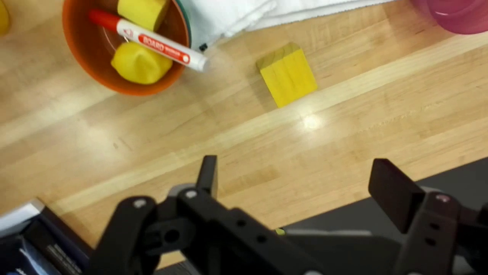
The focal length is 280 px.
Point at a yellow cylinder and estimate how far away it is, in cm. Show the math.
Position in the image: (142, 12)
Endpoints: (121, 15), (164, 15)
Size in pixels = 164 − 121 = 43 px
Real size ≈ 4.0 cm
Depth = focal length × real size / size in pixels = 280 × 4.0 / 43 = 26.0 cm
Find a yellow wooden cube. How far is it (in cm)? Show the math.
Position in the image: (289, 78)
Endpoints: (266, 84), (308, 63)
Size in pixels = √((308 − 266)² + (84 − 63)²) = 47 px
Real size ≈ 5.1 cm
Depth = focal length × real size / size in pixels = 280 × 5.1 / 47 = 30.4 cm
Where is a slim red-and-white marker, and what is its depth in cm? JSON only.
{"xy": [153, 42], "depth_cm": 26.9}
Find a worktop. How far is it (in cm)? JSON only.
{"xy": [236, 145], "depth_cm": 40.2}
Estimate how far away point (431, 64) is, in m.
0.364
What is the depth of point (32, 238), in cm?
40.2
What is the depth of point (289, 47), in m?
0.325
